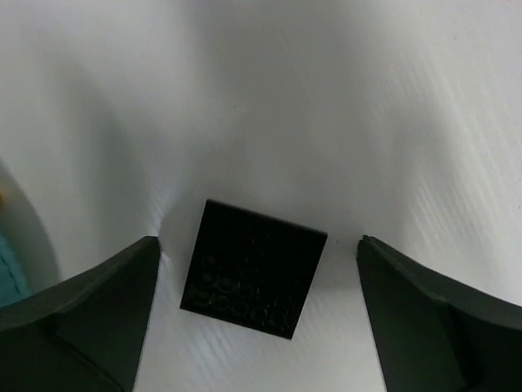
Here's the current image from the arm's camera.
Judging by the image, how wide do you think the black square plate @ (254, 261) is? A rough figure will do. 5 centimetres
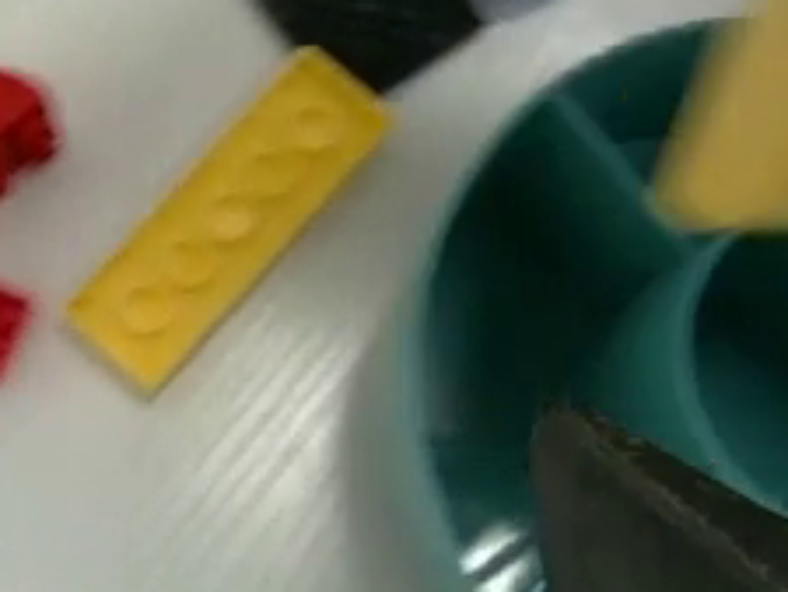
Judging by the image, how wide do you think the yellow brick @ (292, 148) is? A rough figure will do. 3 centimetres
